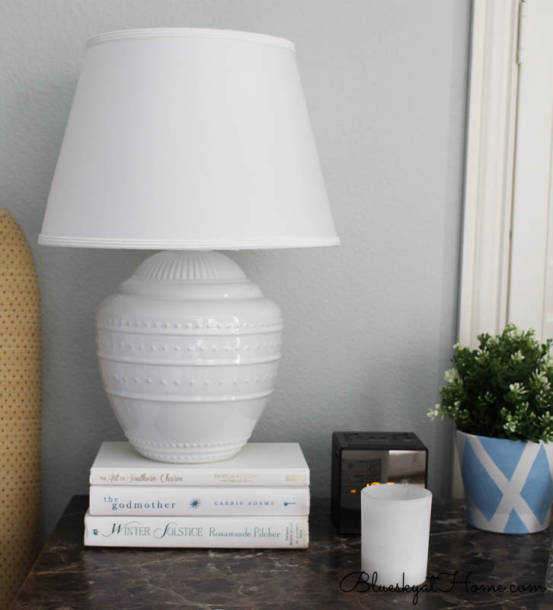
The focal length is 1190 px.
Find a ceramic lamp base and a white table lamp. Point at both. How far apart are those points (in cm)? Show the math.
Ceramic lamp base: at (188, 356), depth ≈ 126.1 cm
White table lamp: at (185, 199), depth ≈ 116.7 cm
Gap in the image plane ≈ 15.8 cm
Depth gap = 126.1 - 116.7 = 9.4 cm
Straight-line distance = √(gap in the image plane² + depth gap²) = √(15.8² + 9.4²) = 18.4 cm
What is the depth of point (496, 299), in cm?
149.6
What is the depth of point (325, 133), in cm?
146.4
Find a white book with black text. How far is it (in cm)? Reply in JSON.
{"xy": [197, 531], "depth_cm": 128.3}
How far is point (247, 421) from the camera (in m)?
1.32
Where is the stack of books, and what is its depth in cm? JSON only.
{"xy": [200, 500], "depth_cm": 128.5}
